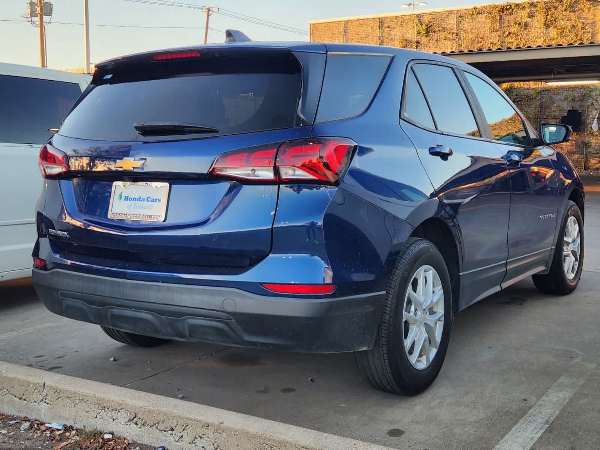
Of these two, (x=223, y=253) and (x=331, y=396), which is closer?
(x=223, y=253)

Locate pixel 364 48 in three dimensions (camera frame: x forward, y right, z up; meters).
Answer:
(3.26, 0.31, 0.85)

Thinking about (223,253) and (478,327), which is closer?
(223,253)

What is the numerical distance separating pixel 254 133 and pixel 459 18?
29560 mm

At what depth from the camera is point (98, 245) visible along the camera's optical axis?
9.90 ft

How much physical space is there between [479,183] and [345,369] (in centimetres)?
129

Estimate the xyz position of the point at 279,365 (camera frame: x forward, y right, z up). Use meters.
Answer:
(3.89, -0.12, -0.81)

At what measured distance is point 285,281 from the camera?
2645 mm

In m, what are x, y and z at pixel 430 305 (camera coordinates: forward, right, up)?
(3.37, 0.65, -0.40)

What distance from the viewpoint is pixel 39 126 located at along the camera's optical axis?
5.49 metres

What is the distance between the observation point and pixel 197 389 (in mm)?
3504

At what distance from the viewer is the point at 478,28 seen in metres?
29.8

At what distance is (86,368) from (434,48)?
94.8 ft

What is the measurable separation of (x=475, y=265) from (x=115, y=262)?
6.64ft

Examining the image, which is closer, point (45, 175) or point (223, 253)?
point (223, 253)

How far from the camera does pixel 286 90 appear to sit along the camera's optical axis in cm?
283

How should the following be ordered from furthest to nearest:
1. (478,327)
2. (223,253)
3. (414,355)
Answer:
(478,327) > (414,355) > (223,253)

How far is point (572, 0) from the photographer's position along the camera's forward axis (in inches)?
1086

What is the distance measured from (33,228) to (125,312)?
2707 mm

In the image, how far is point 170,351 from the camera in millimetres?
4211

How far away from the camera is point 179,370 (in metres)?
3.83

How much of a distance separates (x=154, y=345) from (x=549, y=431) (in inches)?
95.7

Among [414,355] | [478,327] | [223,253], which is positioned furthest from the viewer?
[478,327]
